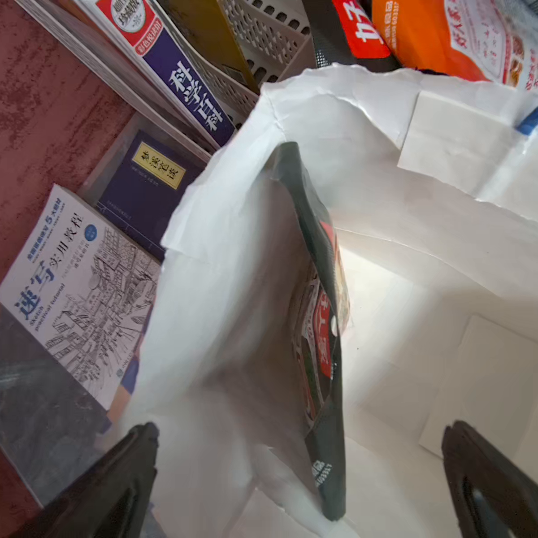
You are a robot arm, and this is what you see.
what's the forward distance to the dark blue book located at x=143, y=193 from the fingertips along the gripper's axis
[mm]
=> It's 374 mm.
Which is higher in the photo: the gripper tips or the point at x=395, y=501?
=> The gripper tips are higher in the photo.
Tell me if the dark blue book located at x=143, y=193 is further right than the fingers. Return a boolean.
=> false
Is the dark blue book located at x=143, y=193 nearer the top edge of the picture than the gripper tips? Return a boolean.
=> True.
